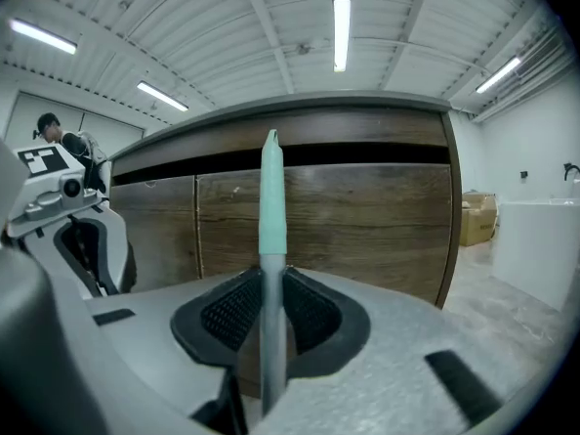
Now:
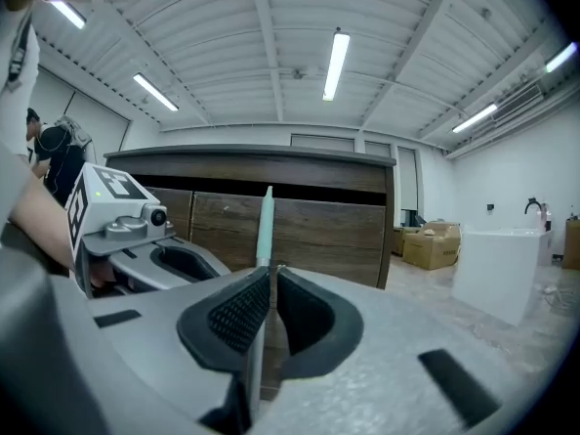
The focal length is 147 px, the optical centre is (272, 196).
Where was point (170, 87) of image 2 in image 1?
[176, 89]
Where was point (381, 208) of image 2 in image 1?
[445, 167]
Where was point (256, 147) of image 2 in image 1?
[264, 102]
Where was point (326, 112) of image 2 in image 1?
[341, 85]
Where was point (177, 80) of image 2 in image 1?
[181, 80]
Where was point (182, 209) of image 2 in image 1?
[185, 199]
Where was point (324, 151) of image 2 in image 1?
[360, 92]
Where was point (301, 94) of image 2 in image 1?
[310, 70]
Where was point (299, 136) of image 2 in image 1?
hidden
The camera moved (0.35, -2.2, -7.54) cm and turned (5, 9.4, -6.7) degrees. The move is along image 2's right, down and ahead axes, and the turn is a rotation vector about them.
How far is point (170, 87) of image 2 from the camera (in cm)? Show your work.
Same point in image 1: (176, 89)
Lens distortion: too large to triangulate
Depth by eye ≈ 228.3 cm
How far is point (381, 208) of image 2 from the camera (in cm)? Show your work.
Same point in image 1: (445, 167)
Lens distortion: too large to triangulate
Depth by eye ≈ 23.5 cm
